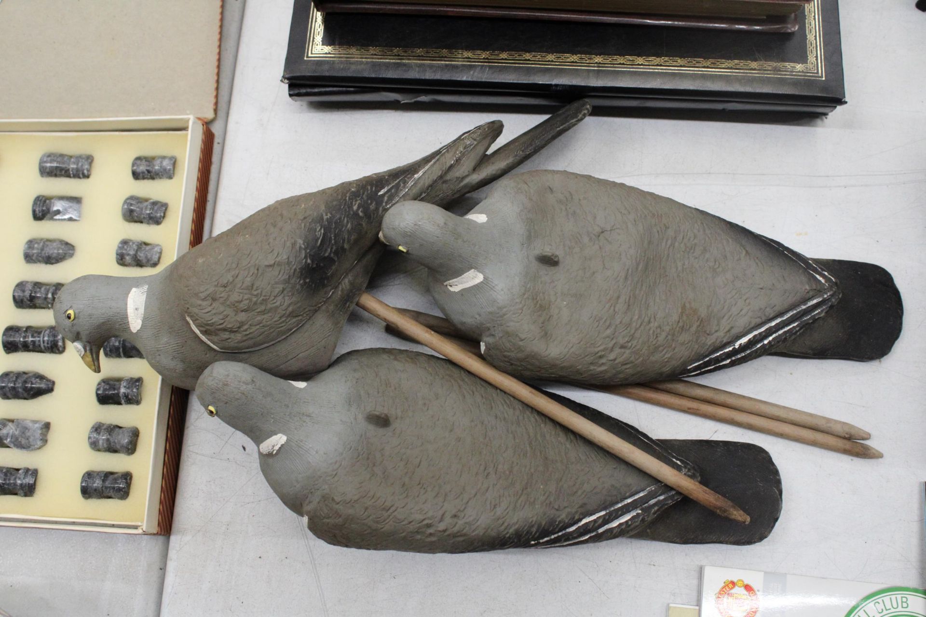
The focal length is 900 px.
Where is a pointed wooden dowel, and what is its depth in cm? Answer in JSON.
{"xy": [712, 398], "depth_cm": 62.9}
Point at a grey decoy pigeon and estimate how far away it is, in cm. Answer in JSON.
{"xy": [469, 460], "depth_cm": 56.9}
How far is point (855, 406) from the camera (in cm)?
64.0
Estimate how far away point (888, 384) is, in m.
0.643
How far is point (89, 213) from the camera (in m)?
0.709
